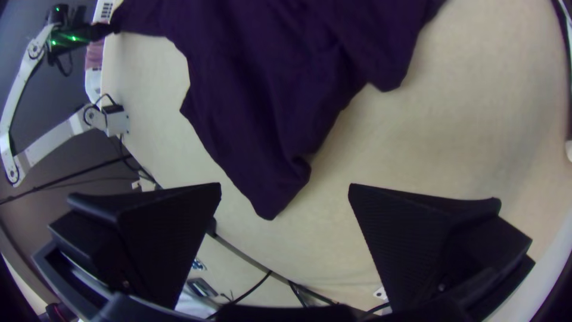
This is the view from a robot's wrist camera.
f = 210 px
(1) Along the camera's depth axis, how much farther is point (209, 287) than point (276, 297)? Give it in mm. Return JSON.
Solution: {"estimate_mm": 123}
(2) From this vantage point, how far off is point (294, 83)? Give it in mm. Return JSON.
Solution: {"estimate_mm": 177}
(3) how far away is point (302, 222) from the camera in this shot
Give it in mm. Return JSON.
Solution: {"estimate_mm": 230}
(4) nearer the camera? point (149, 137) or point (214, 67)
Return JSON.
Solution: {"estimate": "point (214, 67)"}
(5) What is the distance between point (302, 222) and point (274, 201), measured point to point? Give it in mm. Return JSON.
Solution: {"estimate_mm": 47}
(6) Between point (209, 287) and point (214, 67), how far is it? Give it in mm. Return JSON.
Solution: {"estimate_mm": 561}
